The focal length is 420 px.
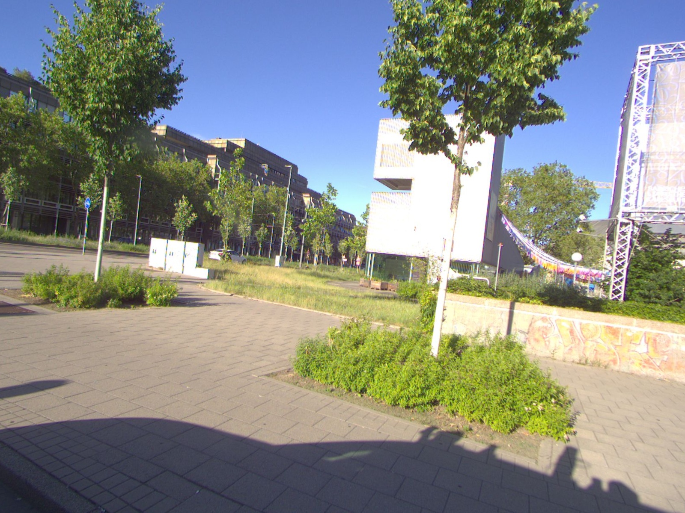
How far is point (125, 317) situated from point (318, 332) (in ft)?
11.0

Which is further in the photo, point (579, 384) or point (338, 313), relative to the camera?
point (338, 313)

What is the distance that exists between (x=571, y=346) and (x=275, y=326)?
551 cm

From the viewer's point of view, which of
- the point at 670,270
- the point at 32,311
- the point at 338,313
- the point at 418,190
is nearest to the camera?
the point at 32,311

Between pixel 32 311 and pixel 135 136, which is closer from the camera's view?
pixel 32 311

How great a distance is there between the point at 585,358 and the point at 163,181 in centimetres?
7488

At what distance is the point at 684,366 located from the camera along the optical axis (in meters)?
7.16

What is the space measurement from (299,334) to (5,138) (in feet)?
203

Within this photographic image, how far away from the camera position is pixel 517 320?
8.36m

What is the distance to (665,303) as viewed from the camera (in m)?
12.9

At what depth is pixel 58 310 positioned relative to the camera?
7.11 metres

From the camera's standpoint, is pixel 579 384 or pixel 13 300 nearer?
pixel 579 384

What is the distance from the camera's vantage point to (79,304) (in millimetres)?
7301

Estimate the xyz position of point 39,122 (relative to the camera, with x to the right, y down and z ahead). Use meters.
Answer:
(-38.35, -16.27, 52.46)

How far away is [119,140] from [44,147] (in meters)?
56.0

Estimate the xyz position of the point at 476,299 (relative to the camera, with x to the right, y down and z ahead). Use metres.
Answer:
(2.74, 0.86, 8.76)

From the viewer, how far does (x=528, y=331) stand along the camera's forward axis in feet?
27.1

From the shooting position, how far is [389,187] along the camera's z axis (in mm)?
39085

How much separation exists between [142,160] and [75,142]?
53.3m

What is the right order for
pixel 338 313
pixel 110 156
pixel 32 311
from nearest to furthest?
pixel 32 311, pixel 110 156, pixel 338 313

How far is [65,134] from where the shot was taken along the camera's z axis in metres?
52.0

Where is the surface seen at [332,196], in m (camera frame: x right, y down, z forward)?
(-0.93, -5.16, 38.09)

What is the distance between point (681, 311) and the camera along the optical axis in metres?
11.6
